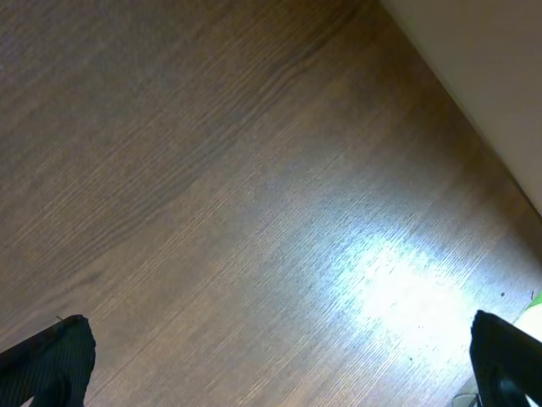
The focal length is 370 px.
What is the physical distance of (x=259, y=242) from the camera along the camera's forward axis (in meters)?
0.356

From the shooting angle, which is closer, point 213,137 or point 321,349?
point 213,137

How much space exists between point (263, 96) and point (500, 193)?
0.973 feet

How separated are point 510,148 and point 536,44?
0.131m

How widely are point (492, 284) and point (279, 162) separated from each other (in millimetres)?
294

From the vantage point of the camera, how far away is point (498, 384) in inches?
3.09

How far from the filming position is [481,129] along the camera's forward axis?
40.2cm

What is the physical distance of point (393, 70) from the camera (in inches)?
14.94

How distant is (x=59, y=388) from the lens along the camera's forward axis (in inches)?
2.89

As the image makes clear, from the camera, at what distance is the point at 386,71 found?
37.8cm

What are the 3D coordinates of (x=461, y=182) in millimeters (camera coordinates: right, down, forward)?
(212, -23, 408)

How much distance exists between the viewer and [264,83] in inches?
13.66

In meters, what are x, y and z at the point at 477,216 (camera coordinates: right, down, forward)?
(0.234, 0.015, 0.416)

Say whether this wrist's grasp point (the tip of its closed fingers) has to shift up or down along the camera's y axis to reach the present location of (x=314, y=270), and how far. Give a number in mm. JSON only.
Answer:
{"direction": "down", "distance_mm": 34}

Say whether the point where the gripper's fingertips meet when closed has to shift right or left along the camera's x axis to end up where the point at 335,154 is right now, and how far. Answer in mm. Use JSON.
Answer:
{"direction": "right", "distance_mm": 66}

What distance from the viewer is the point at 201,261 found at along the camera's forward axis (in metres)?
0.343

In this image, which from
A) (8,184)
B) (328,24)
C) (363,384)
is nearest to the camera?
(8,184)

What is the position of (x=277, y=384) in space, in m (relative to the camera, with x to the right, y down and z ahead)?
(0.006, 0.183, 0.370)

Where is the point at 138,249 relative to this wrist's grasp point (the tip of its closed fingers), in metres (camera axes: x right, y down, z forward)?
(-0.118, 0.007, 0.234)

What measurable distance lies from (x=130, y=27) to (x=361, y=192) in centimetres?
26.6

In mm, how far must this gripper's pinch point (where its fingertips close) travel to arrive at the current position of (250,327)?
279

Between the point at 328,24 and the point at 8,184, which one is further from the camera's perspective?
the point at 328,24

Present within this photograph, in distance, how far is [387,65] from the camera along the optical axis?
0.378 meters

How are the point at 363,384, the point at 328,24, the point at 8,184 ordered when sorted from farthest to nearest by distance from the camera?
the point at 363,384
the point at 328,24
the point at 8,184

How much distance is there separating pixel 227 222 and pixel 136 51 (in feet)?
0.563

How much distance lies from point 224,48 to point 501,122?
28.7 centimetres
